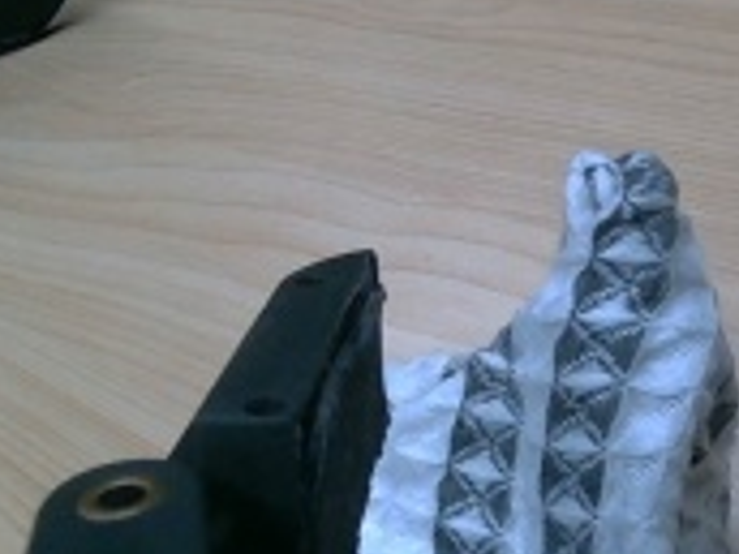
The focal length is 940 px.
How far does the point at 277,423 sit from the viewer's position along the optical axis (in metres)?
0.072

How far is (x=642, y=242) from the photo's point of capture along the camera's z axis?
5.48 inches

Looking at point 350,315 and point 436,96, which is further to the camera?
point 436,96

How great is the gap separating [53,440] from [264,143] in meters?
0.118

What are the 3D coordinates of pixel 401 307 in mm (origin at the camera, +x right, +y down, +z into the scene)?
(10, 8, 257)

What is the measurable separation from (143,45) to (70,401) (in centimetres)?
18.1

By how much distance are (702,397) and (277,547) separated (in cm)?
8.4

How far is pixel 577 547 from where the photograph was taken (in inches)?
5.50

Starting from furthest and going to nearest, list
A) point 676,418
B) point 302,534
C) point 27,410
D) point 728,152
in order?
1. point 27,410
2. point 728,152
3. point 676,418
4. point 302,534

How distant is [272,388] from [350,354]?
12 millimetres

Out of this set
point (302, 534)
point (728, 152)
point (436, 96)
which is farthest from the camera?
point (436, 96)

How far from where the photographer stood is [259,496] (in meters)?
0.073

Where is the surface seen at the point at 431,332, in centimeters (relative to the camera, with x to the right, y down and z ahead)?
(1.7, 1.5, 24.7)

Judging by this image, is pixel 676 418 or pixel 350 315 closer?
pixel 350 315

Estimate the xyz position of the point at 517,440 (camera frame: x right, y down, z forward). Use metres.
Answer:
(0.026, 0.029, 0.163)

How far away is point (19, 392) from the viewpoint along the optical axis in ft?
0.938

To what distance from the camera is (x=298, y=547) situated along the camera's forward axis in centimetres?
7.4

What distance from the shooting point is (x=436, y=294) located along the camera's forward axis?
0.838 ft

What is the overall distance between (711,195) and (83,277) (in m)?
0.194

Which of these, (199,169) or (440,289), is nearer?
(440,289)

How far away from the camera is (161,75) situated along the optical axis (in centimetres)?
38.0

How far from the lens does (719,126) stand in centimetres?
26.1
